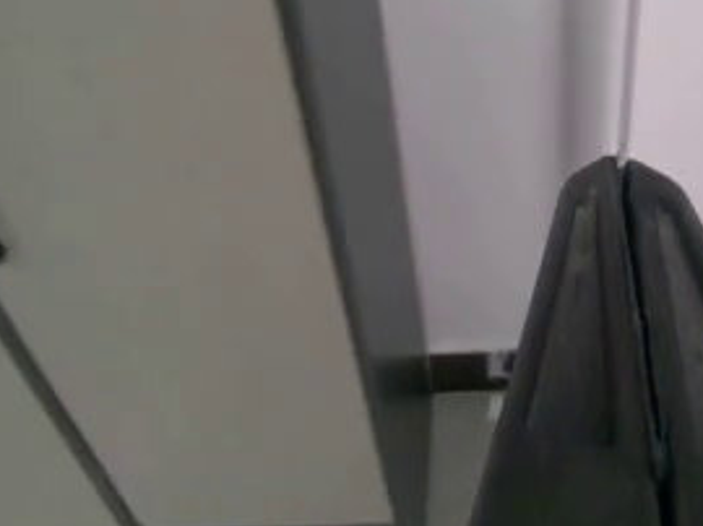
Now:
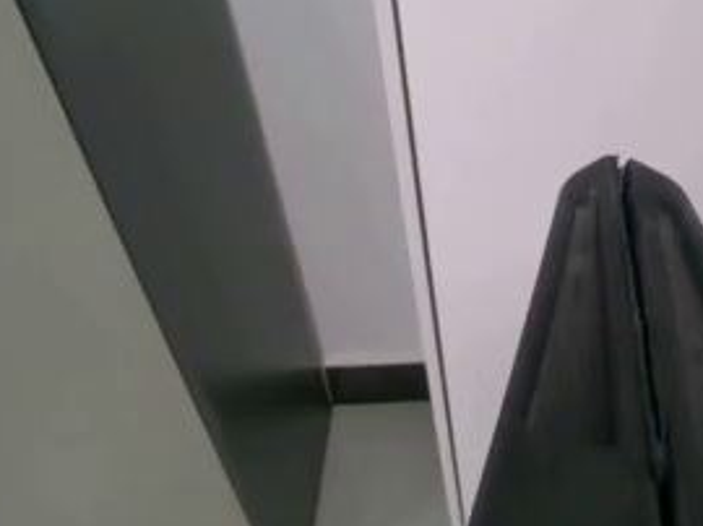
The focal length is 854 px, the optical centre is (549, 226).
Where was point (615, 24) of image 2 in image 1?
out of view
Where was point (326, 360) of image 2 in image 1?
[432, 348]
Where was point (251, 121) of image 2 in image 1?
[391, 109]
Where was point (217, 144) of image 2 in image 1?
[375, 130]
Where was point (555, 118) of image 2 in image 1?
out of view
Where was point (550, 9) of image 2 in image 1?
out of view
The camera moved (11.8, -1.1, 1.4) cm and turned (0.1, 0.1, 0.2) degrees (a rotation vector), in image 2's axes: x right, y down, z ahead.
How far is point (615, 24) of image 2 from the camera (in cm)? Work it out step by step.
Match in image 1: out of view, so can't triangulate
Depth ≈ 43.6 cm
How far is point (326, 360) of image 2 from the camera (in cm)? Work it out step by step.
Match in image 1: (432, 348)
Lens distortion: small
With the camera's turn undone = (432, 348) rotated by (-0.1, -0.1, -0.2) degrees = (431, 350)
Shift in x = 431 - 326 = 105 px
Pixels from centre = 431 - 549 = -118 px
Depth = (focal length * move right - pixels from centre * move ahead) / shift = (854 * 11.8 - (-118) * 1.4) / 105 = (10077.2 - (-165.2)) / 105 = 10242.4 / 105 = 97.5 cm
